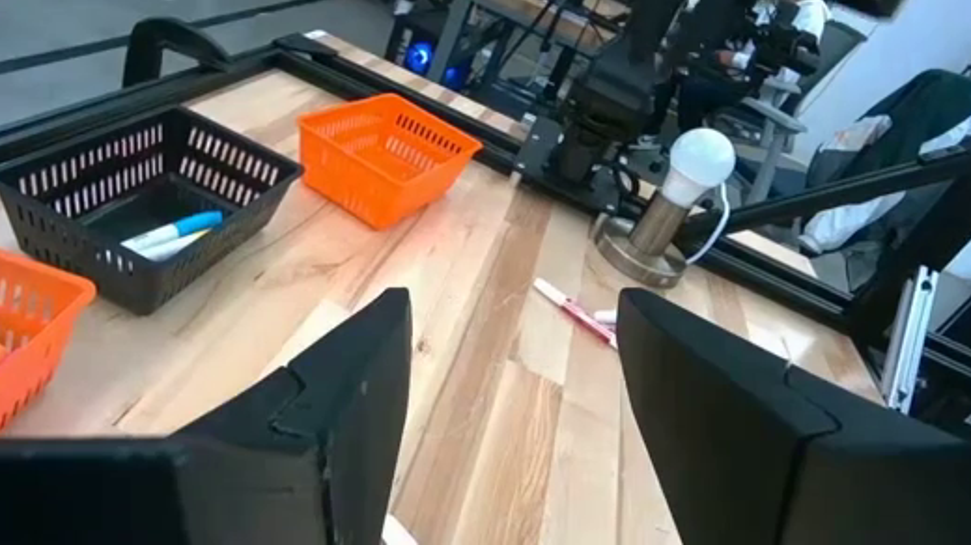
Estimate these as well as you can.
Would turning the camera to the right make the black basket @ 165,165 drift toward the edge of the frame?
A) yes
B) no
A)
Pulling the black basket @ 165,165 toward the side edge of the photo it's farthest from: left or right?
A) right
B) left
A)
